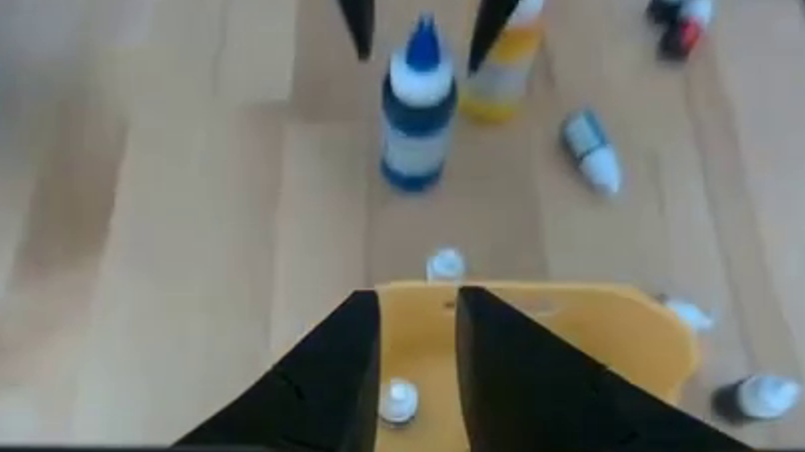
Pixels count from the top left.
Operator: Determine the axial distance between the fingertips and the cap located at x=765, y=391.
Robot: ~13.4 cm
Operator: Along the approach vector, what's the offset from the TCP to the yellow bottle?
Robot: ~25.6 cm
Operator: Tell me whether the yellow bottle is left or right of the end effector.
Robot: right
Operator: The cap located at x=765, y=391, left or right of the fingertips, and how much?
Robot: right: 15.9 cm
Operator: Estimate the vertical offset, in the gripper's own frame, from the end-effector axis to the cap located at x=765, y=391.
Robot: down: 11.1 cm
